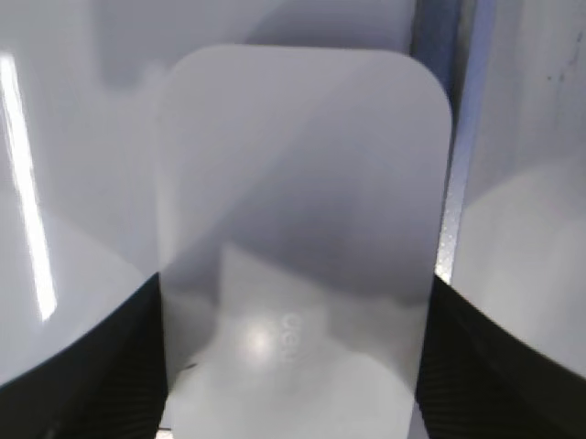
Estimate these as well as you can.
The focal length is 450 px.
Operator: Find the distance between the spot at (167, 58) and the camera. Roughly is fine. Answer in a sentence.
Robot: The depth is 119 millimeters.
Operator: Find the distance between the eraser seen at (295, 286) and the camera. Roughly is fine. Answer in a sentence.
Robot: The depth is 99 millimeters.
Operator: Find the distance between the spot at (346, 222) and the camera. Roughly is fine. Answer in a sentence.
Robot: The depth is 96 millimeters.
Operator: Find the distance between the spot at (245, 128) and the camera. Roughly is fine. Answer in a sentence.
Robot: The depth is 92 millimeters.
